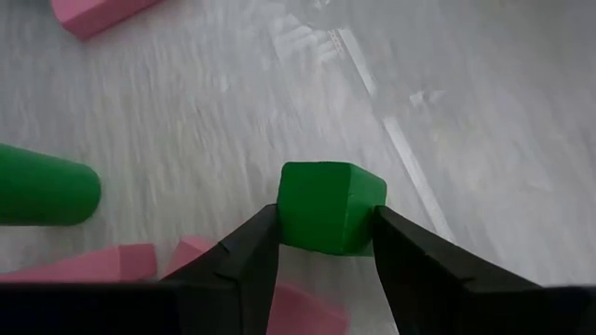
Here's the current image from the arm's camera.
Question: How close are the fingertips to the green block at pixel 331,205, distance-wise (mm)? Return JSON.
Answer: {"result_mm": 17}

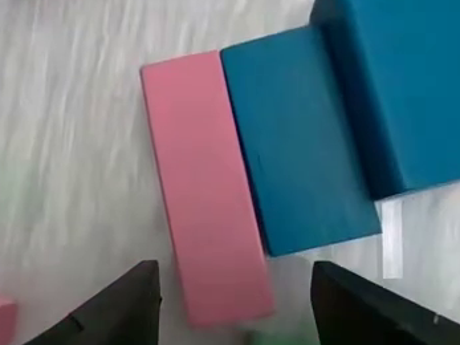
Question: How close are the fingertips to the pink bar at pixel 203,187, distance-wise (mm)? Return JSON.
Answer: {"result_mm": 27}

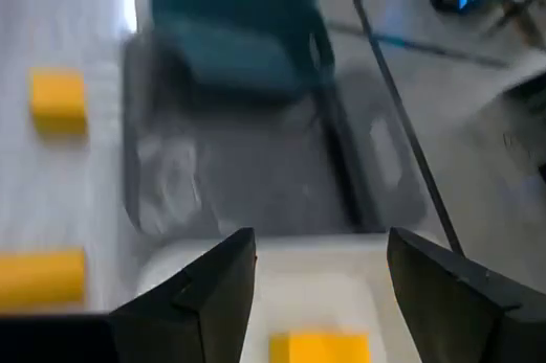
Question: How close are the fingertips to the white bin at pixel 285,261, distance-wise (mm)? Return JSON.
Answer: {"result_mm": 159}

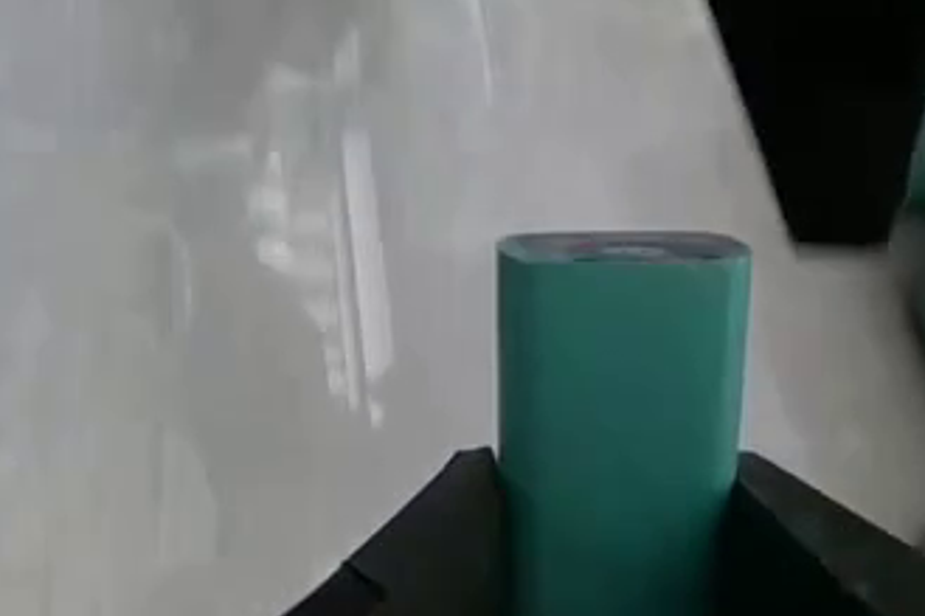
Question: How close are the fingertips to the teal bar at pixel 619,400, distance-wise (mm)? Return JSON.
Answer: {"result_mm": 25}

